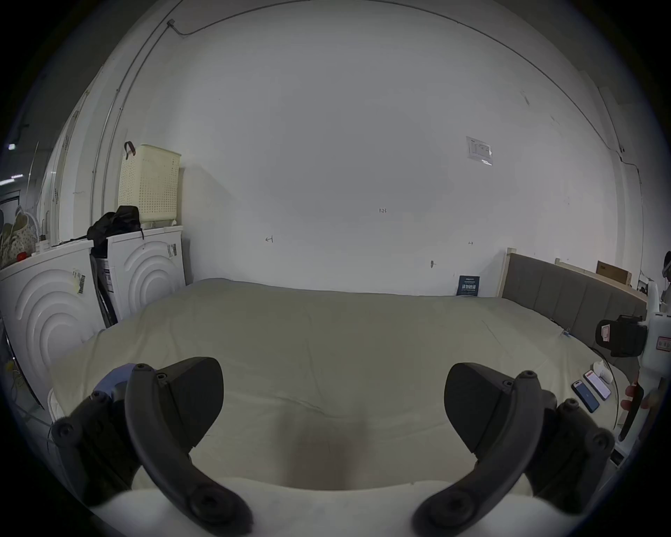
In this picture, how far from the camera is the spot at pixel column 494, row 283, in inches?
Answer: 44.0 inches.
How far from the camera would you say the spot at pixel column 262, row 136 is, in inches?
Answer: 37.6 inches.
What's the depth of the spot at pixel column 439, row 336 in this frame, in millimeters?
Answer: 634 millimeters.
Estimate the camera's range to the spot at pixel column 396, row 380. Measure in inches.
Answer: 17.0 inches.
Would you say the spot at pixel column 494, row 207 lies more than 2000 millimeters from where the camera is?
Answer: No.
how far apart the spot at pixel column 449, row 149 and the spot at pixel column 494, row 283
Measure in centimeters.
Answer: 95.8 centimeters.
